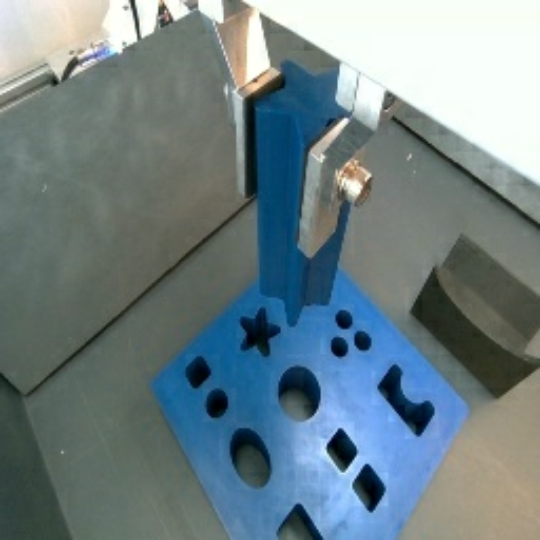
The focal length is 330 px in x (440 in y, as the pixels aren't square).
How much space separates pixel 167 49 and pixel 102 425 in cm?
35.7

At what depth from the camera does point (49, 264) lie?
0.379 metres

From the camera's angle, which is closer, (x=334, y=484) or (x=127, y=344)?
(x=334, y=484)

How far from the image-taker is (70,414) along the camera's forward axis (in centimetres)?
37.4

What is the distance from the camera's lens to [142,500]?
33.6 centimetres

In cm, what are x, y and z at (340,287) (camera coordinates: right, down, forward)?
(9.0, 1.4, 38.6)

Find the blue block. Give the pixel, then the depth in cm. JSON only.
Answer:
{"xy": [319, 444], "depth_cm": 31.0}

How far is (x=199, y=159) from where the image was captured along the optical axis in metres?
0.462

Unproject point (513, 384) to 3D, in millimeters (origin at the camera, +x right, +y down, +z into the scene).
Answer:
(268, 91, 351)

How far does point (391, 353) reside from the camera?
35.0cm

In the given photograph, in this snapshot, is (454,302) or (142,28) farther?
(142,28)

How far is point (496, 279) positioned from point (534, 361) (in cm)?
11.4

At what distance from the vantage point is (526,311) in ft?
1.315

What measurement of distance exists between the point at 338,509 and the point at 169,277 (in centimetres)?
29.8

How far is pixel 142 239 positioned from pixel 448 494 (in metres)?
0.414

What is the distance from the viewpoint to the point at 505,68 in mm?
61

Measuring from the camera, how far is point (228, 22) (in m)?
0.122

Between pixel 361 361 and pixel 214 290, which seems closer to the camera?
pixel 361 361
